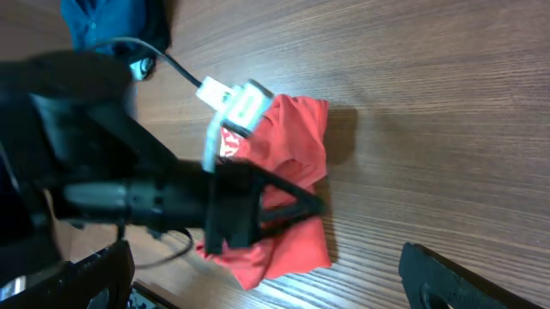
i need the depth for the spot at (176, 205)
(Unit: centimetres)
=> The depth is 20.0 cm.
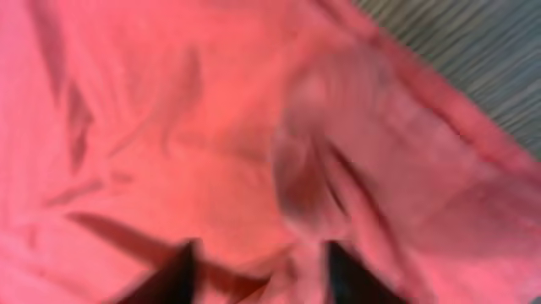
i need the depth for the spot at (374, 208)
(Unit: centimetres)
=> The depth is 13.1 cm.
